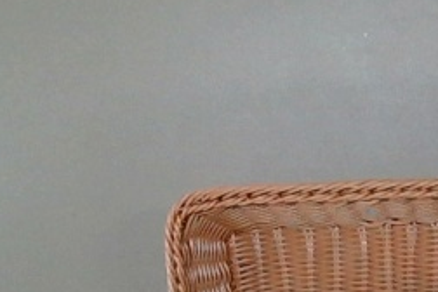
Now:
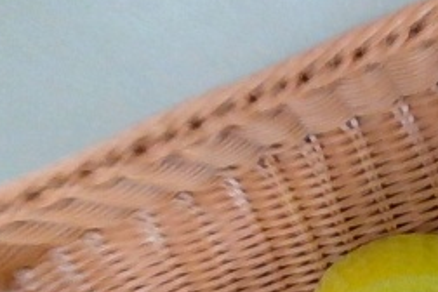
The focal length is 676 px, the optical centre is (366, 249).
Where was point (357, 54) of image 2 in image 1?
out of view
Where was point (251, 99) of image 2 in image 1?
[401, 190]
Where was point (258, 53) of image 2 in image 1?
[403, 172]
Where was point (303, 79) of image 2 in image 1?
[428, 190]
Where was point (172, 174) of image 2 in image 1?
[342, 212]
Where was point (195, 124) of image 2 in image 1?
[372, 191]
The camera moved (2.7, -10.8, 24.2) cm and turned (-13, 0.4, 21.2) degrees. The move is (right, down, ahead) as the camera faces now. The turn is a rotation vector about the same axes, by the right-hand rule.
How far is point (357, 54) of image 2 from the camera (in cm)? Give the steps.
Match in image 1: out of view, so can't triangulate
Depth: about 25.3 cm
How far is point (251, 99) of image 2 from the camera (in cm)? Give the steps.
Match in image 1: (401, 190)
Lens distortion: small
Without the rotation = (401, 190) rotated by (13, -0.4, -21.2) degrees = (344, 25)
Shift in x = 344 - 251 = 93 px
Pixels from centre = 344 - 366 = -22 px
Depth = (focal length * move right - pixels from centre * move ahead) / shift = (676 * 2.7 - (-22) * 24.2) / 93 = (1825.2 - (-532.4)) / 93 = 2357.6 / 93 = 25.4 cm
